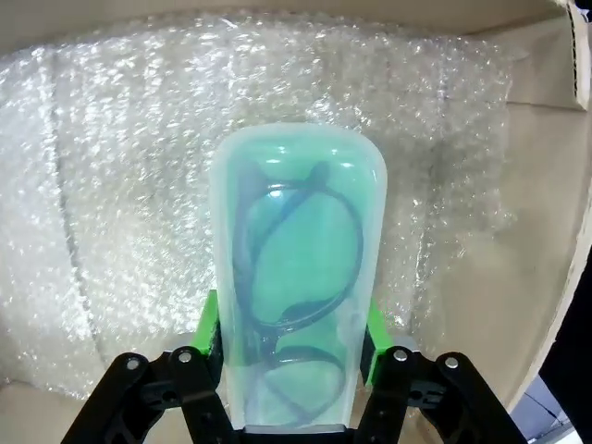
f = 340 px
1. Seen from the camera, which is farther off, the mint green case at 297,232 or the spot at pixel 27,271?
The spot at pixel 27,271.
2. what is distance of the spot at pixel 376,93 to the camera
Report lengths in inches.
Around 6.4in.
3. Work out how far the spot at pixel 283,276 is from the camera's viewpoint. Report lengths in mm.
Around 116mm.
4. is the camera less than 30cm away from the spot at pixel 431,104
Yep.
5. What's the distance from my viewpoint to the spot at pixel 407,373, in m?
Around 0.097m.
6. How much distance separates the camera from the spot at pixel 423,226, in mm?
Around 184mm.
